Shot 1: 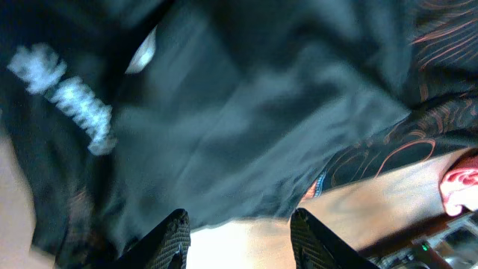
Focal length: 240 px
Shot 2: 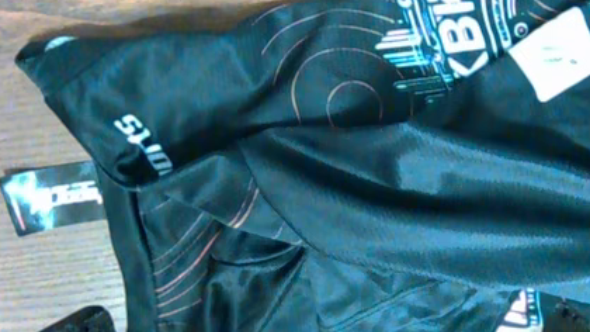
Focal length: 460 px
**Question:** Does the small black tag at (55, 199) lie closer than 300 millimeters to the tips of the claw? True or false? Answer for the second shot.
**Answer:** True.

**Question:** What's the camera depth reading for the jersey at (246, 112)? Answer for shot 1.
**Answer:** Approx. 158 millimeters.

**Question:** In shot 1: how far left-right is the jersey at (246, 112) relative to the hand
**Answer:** Right: 4 millimeters.

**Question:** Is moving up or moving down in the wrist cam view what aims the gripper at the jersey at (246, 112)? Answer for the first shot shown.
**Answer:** Up.

